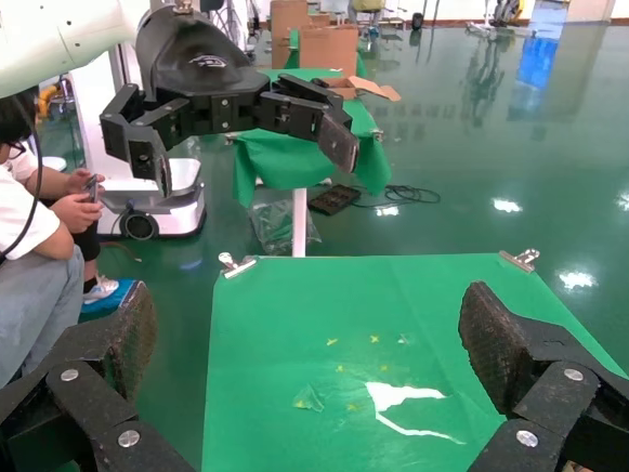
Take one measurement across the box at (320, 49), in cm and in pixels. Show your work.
Actual size ≈ 29.5 cm
Edges: (300, 49), (357, 51)
Size in pixels = √((357 − 300)² + (51 − 49)²) = 57 px
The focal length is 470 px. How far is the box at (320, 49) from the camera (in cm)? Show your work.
Depth = focal length × actual size / size in pixels = 470 × 29.5 / 57 = 243.2 cm
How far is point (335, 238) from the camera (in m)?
2.226
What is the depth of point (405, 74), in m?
4.500
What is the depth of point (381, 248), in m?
2.164
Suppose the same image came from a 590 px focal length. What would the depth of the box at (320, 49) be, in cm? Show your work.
Depth = focal length × actual size / size in pixels = 590 × 29.5 / 57 = 305.4 cm
